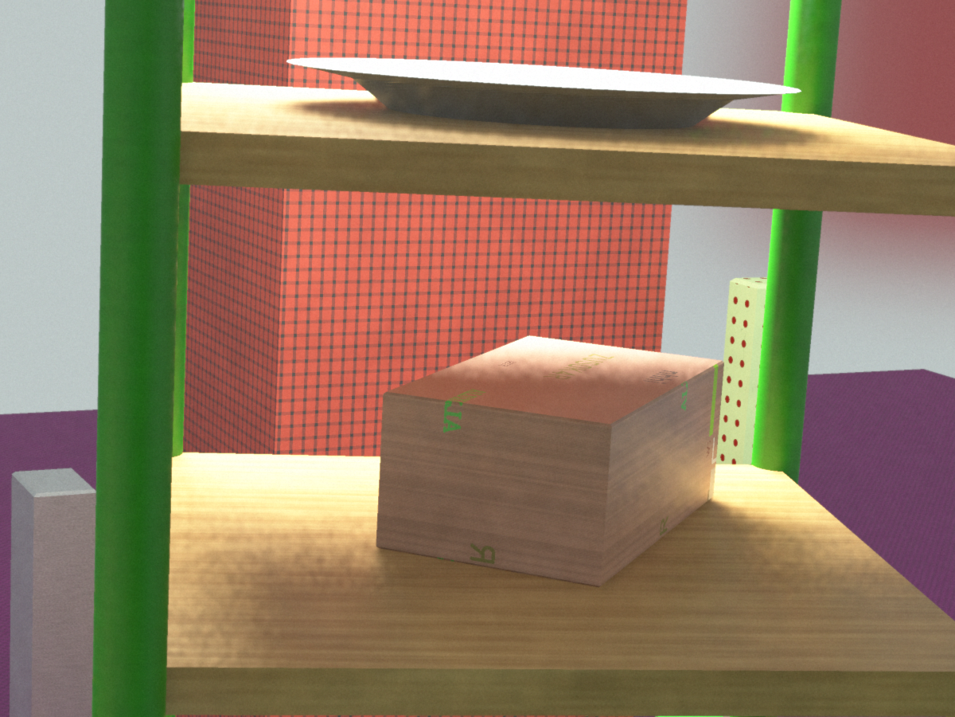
Need the closer of the surface at <744, 444> and the plate at <542, 98> to the camera.
[1] the surface at <744, 444>
[2] the plate at <542, 98>
2
What is the distance between the plate at <542, 98> and the box at <548, 457>, measured point to point?
[1] 12.0 centimetres
[2] 2.8 centimetres
[3] 4.5 centimetres
[4] 7.4 centimetres
1
For this image, determine the depth of the surface at <216, 7>.
[1] 187.8 centimetres
[2] 92.5 centimetres
[3] 45.5 centimetres
[4] 22.4 centimetres
1
